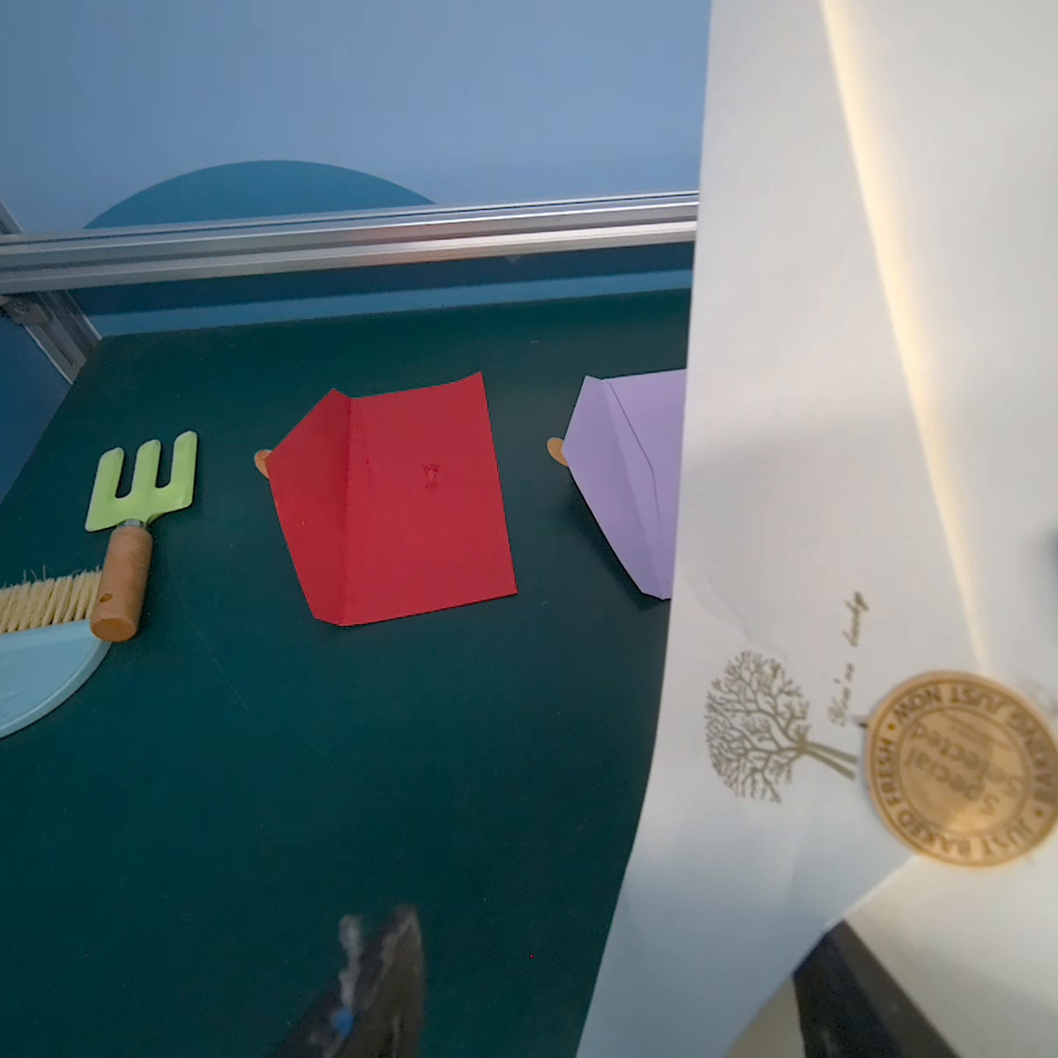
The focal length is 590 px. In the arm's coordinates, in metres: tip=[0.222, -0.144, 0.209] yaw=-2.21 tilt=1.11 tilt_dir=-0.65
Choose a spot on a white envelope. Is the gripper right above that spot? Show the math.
White envelope: at (1056, 274)
Spot straight below the gripper: (607, 918)
Offset right in the picture ≈ 0.052 m
Offset up in the picture ≈ 0.050 m
Picture right, in the arm's axes = (cos(yaw), sin(yaw)) = (cos(-2.21), sin(-2.21)) = (-0.597, -0.803)
Picture up, in the arm's axes = (-sin(yaw), cos(yaw)) = (0.803, -0.597)
Move = offset right × picture right + offset up × picture up = 0.052 × (-0.597, -0.803) + 0.050 × (0.803, -0.597) = (0.009, -0.072) m
Goal = tip + move = (0.222, -0.144) + (0.009, -0.072) = (0.231, -0.216) m
Length of the move = √(0.009² + (-0.072)²) = 0.073 m
Lined up (within 0.02 m)? 0.073 ≥ 0.02, so no
